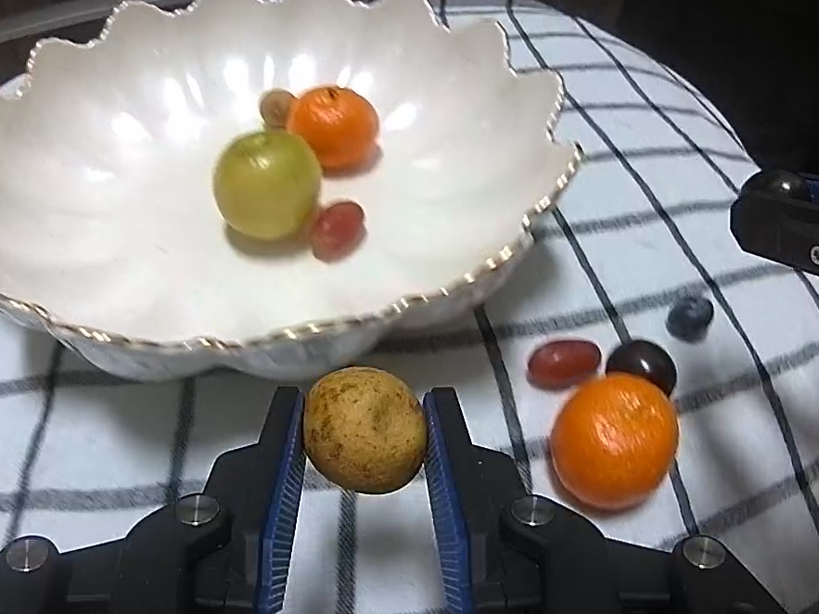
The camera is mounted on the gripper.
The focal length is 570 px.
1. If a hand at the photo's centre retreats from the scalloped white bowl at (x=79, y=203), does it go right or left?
right
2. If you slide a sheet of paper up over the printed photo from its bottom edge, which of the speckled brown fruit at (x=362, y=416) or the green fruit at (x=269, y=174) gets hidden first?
the speckled brown fruit
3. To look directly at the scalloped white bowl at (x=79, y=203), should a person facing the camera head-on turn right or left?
right
